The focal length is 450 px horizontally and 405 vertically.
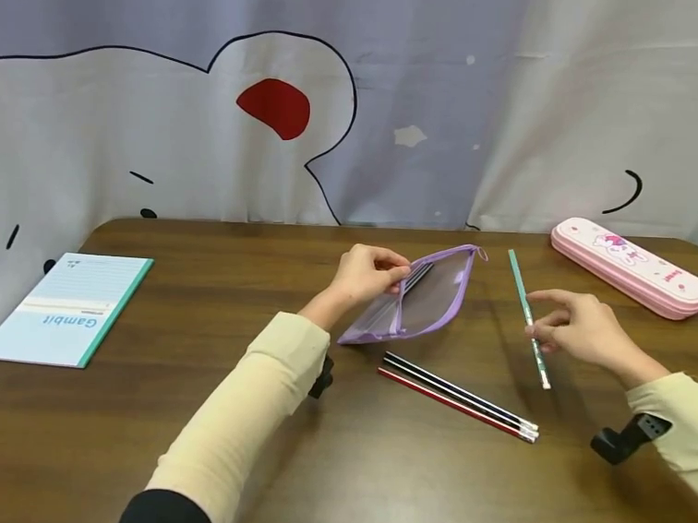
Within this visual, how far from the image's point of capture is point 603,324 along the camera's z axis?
1.432 ft

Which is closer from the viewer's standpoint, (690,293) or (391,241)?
(690,293)

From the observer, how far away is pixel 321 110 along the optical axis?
0.638 meters

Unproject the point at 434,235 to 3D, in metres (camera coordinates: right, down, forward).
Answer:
(0.145, -0.049, 0.773)

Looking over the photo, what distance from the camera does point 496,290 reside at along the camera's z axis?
2.195ft

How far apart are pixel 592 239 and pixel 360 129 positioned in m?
0.396

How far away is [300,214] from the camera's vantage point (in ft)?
2.576

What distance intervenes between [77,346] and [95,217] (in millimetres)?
292

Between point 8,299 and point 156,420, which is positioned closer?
point 156,420

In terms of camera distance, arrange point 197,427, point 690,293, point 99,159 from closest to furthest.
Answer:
1. point 197,427
2. point 690,293
3. point 99,159

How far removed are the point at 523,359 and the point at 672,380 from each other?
199mm

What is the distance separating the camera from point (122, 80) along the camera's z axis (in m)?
0.615

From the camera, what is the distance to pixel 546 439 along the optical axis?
0.499 meters

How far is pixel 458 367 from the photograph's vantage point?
56.7cm

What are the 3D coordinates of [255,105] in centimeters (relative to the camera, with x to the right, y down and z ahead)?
(-12.9, -23.8, 61.7)

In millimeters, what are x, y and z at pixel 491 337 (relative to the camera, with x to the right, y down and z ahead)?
(188, 111, 601)

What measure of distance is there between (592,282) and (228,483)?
0.589 m

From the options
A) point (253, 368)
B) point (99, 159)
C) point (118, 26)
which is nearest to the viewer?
point (253, 368)

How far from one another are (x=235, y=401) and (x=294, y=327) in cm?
8.8

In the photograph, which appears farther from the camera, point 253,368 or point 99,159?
point 99,159

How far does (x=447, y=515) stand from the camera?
1.455 ft

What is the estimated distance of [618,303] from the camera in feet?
2.118

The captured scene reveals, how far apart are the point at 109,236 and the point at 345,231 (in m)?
0.402
